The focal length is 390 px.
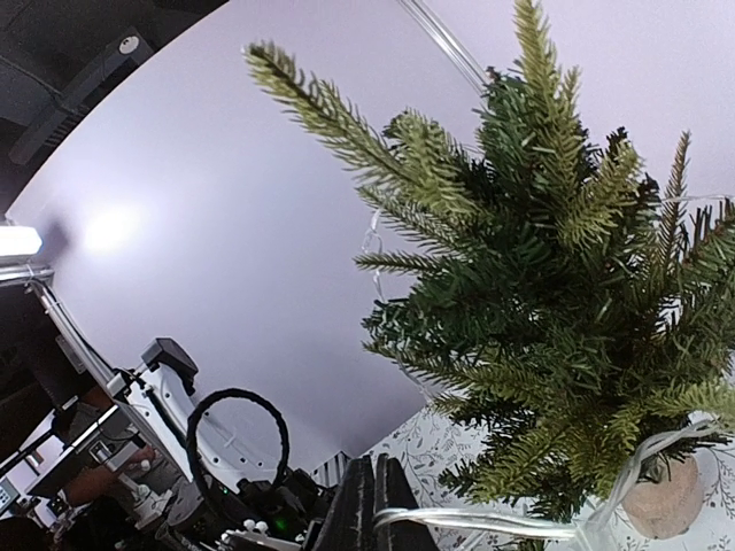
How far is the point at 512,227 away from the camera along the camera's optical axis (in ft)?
0.568

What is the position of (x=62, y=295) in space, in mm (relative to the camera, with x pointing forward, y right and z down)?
(680, -678, 48)

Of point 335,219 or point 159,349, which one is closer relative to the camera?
point 159,349

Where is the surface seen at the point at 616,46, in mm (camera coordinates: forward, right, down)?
(422, 356, -328)

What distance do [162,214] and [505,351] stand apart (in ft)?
2.392

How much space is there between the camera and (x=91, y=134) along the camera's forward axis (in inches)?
26.12

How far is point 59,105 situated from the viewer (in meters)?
1.829

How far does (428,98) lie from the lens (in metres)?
0.760

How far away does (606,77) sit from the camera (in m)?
0.479

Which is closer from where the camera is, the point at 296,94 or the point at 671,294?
the point at 296,94

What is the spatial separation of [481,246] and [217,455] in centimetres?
33.5

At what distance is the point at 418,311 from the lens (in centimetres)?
19.2

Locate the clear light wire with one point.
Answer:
(459,519)

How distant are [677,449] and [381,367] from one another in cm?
65.6

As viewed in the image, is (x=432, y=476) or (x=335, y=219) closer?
(x=432, y=476)

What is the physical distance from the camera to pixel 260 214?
73.3 cm

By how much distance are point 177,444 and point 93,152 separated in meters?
0.667

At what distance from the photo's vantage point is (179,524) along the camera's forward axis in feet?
0.756
